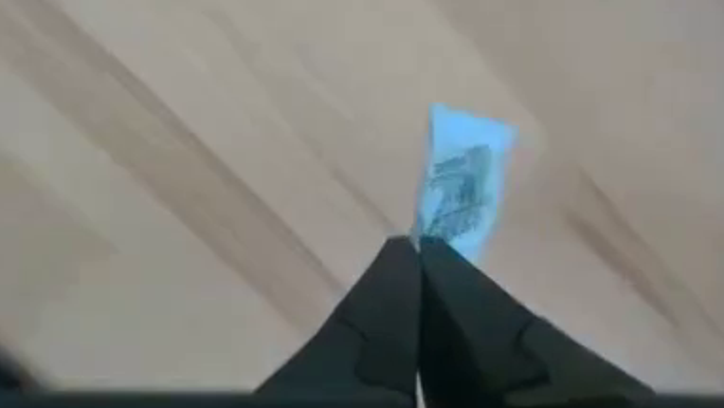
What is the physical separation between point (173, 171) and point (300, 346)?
78mm

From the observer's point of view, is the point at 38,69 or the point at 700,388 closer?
the point at 38,69

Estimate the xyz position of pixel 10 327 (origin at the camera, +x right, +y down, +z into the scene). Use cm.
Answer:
(-11.9, 4.1, 20.7)

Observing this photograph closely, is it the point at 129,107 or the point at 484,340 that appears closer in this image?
the point at 484,340

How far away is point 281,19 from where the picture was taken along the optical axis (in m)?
0.21

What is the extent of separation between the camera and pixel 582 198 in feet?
0.81

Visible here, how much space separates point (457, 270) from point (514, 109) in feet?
0.53

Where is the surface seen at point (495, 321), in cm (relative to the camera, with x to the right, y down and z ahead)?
(1.5, 1.4, 7.2)

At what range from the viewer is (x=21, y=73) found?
198 mm

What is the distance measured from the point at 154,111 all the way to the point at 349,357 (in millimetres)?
167

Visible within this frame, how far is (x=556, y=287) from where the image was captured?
0.25m

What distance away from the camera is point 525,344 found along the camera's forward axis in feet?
0.22

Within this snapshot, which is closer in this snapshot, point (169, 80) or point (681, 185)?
point (169, 80)

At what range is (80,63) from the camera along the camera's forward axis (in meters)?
0.20

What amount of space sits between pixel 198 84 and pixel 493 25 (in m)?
0.11

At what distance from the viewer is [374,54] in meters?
0.22

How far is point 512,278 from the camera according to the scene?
24.3 cm
